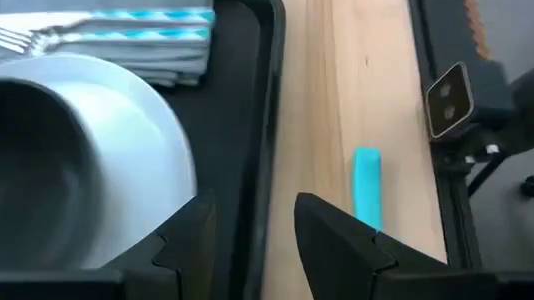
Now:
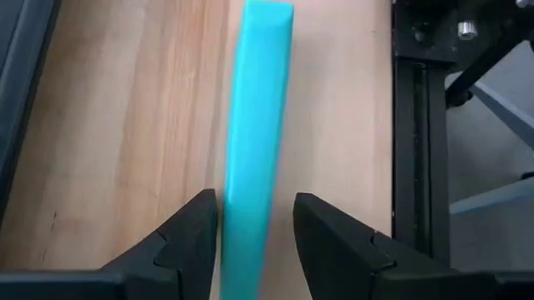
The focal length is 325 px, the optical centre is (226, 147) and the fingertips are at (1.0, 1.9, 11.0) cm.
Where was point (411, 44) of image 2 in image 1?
[443, 163]
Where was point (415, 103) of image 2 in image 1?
[450, 192]
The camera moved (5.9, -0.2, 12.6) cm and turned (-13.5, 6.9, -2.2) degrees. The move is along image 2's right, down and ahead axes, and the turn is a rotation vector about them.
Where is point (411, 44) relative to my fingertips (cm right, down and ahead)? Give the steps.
In image 1: (443, 163)
Lens distortion: small
With the camera's turn undone = (443, 163) rotated by (13.5, -6.9, 2.2) degrees = (393, 94)
Disparity in y = 94 - 44 = 50 px
Pixels from centre = 94 - 147 = -53 px
Depth = (focal length * move down - pixels from centre * move ahead) / disparity = (325 * (-0.2) - (-53) * 12.6) / 50 = (-65 - (-667.8)) / 50 = 602.8 / 50 = 12.1 cm
Right of the camera = (x - centre x) * depth / focal length = (411 - 226) * 12.1 / 325 = 6.9 cm
Down from the camera = (y - centre y) * depth / focal length = (44 - 147) * 12.1 / 325 = -3.8 cm
From the fingertips = (right, down, depth) - fingertips = (6.9, -3.8, 12.1) - (1.0, 1.9, 11.0) = (5.9, -5.7, 1.1) cm
Would closing now pinch that exact spot? no
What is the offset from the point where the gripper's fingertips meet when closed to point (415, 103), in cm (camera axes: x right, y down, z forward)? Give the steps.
In image 1: (450, 192)
Lens distortion: small, but there's too little parallax to triangulate reliably
Estimated depth ≈ 11.7 cm
Right of the camera = (x - centre x) * depth / focal length = (415 - 226) * 11.7 / 325 = 6.8 cm
Down from the camera = (y - centre y) * depth / focal length = (103 - 147) * 11.7 / 325 = -1.6 cm
From the fingertips = (right, down, depth) - fingertips = (6.8, -1.6, 11.7) - (1.0, 1.9, 11.0) = (5.8, -3.5, 0.7) cm
Would closing now pinch that exact spot? no
